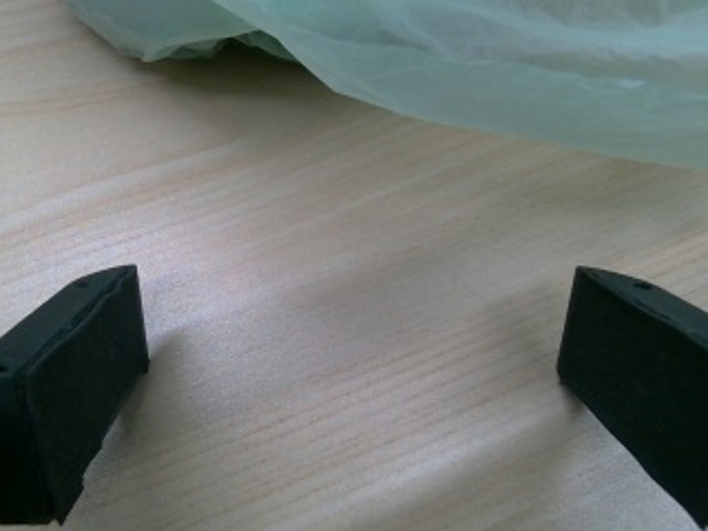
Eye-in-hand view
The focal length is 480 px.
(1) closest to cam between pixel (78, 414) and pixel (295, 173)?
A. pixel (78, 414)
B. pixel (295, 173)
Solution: A.
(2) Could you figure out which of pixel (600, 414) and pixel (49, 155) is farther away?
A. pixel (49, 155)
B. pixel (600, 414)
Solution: A.
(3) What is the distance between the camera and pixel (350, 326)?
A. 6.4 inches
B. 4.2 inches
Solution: B.
